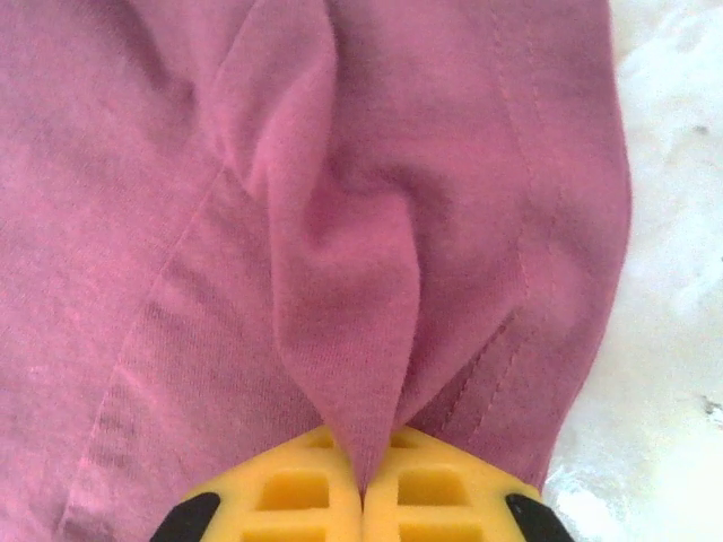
**Work out how far the point at column 656, row 228 is from the camera's viewpoint. In centimeters, please. Answer in a sentence.**
It's roughly 9.3 cm from the lens.

**What depth would a depth sensor at the camera report for the point at column 452, row 203? In centimeters, please. Tell me briefly.**
Looks like 9.1 cm.

**How distant is the point at column 272, row 108 from the point at column 452, row 203? In centimeters, please. Tell me briefly.**
About 4.3 cm.

**If you measured straight from the point at column 656, row 228 to the point at column 591, row 120 with a ruler, what would you get? In centimeters, please. Tell me briefly.**
Around 2.7 cm.

**What's the spatial distance between the point at column 203, row 326 and the point at column 538, row 111? In centimeters, please. Answer in a sentence.**
It's about 8.6 cm.

